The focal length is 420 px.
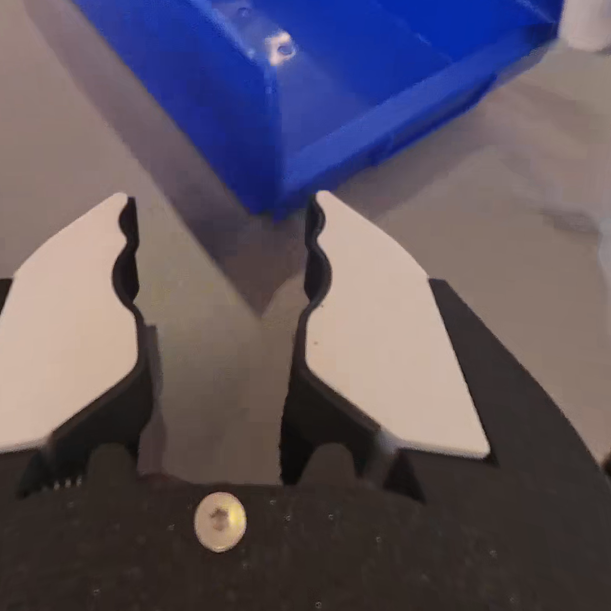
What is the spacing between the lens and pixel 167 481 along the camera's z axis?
16.5 cm

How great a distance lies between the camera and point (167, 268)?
7.44 inches

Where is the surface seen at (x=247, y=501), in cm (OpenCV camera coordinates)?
(-0.8, 2.3, 5.6)

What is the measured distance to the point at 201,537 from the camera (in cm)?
5.3

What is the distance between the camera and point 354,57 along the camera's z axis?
0.861 feet

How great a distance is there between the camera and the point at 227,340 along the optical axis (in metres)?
0.19

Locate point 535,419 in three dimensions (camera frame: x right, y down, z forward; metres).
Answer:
(0.033, 0.016, 0.076)

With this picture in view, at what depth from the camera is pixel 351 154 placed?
6.77 inches

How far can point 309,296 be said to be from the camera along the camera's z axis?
4.61 inches

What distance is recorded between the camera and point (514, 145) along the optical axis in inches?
10.55

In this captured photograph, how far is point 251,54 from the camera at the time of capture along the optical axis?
111 millimetres

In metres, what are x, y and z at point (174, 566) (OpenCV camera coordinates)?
(-0.015, 0.027, 0.050)
